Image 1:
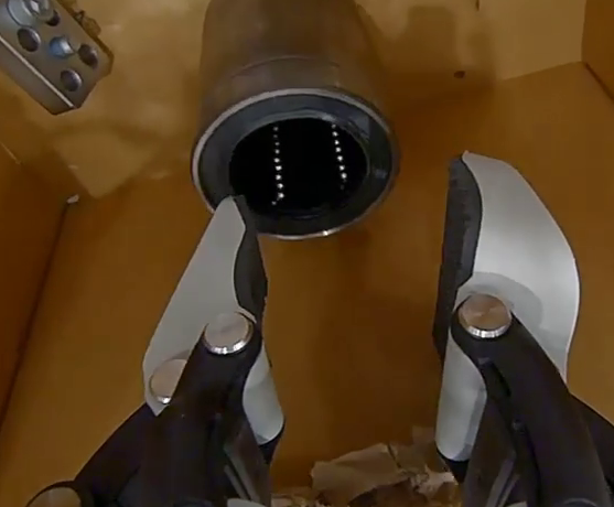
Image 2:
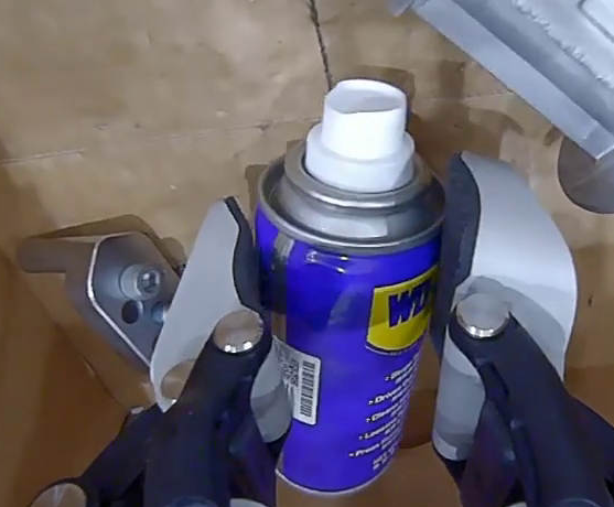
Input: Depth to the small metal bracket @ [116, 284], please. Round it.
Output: about 15 cm
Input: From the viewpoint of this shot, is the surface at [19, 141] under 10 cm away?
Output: no
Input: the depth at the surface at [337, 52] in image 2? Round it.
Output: about 13 cm
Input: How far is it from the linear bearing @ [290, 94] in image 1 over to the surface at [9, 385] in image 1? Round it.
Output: about 13 cm
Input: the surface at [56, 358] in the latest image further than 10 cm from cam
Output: yes
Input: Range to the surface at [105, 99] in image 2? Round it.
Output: about 14 cm
